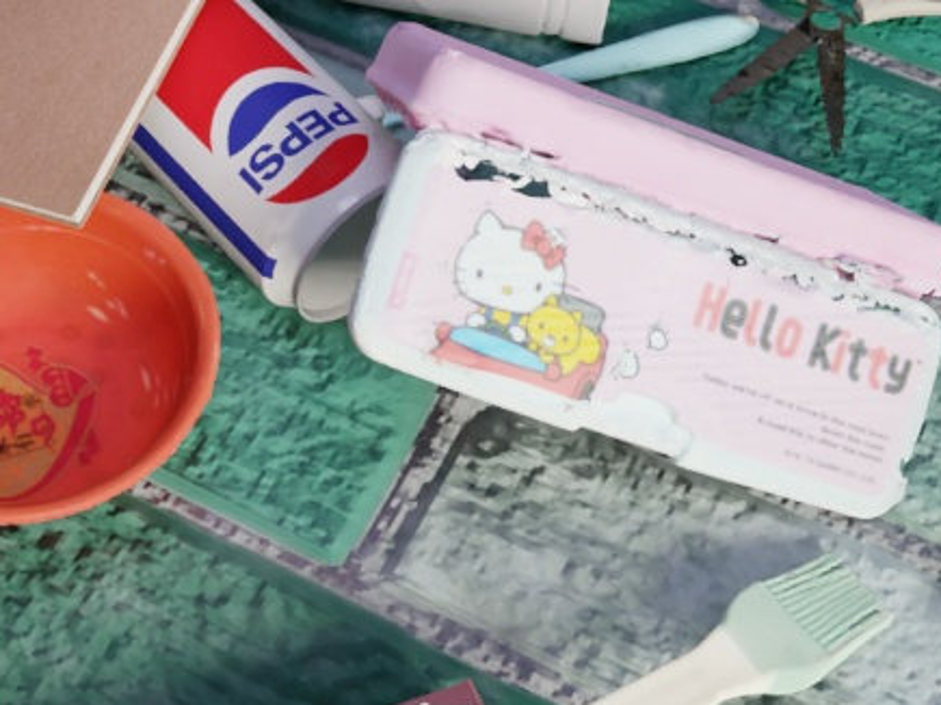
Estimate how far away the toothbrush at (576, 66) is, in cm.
75.7
